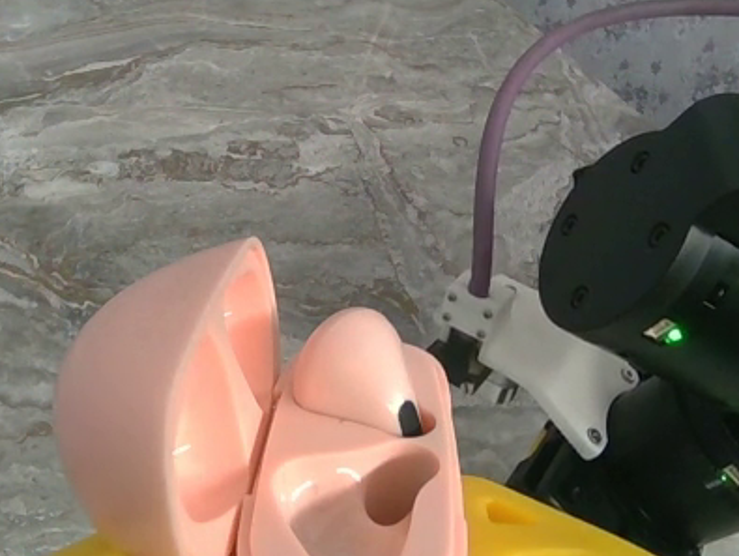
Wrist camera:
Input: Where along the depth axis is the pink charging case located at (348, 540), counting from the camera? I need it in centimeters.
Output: 7.1
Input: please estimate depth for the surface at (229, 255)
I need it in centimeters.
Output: 7.9
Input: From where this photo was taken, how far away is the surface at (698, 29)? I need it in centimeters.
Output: 70.8
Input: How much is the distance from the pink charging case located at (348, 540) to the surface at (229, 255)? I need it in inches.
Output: 1.2
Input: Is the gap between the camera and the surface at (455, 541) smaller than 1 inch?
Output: No.
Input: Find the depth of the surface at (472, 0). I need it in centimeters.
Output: 72.4
